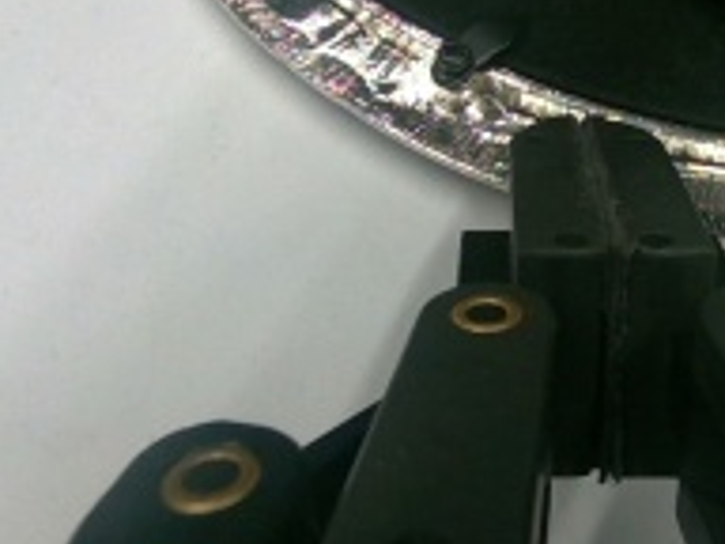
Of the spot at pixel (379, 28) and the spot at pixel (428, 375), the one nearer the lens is the spot at pixel (428, 375).
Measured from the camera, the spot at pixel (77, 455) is 11.0 cm away.
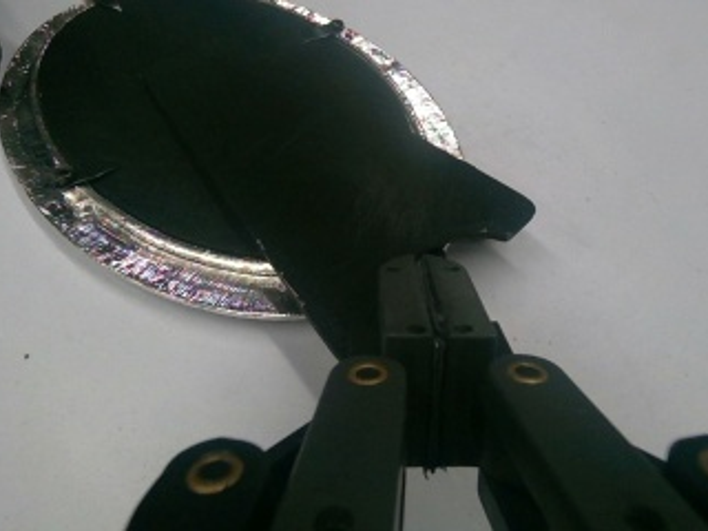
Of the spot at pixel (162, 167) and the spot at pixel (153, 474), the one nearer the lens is the spot at pixel (153, 474).
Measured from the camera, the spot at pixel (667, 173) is 16.3 cm away.
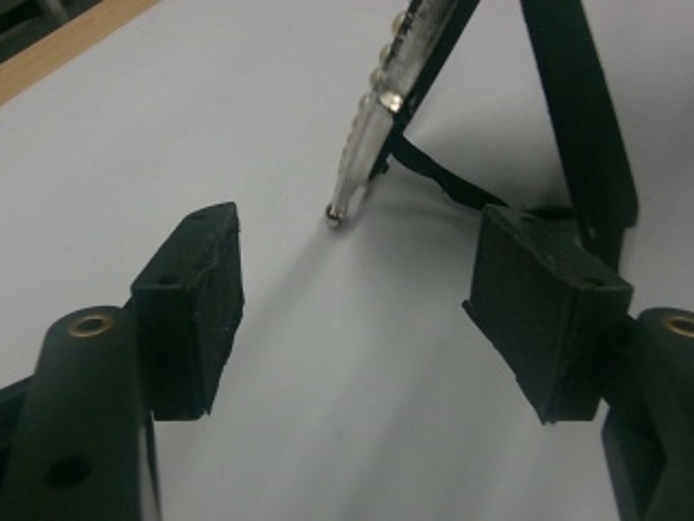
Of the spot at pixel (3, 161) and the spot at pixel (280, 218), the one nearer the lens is the spot at pixel (280, 218).
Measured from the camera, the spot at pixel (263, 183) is 23.4 cm away.
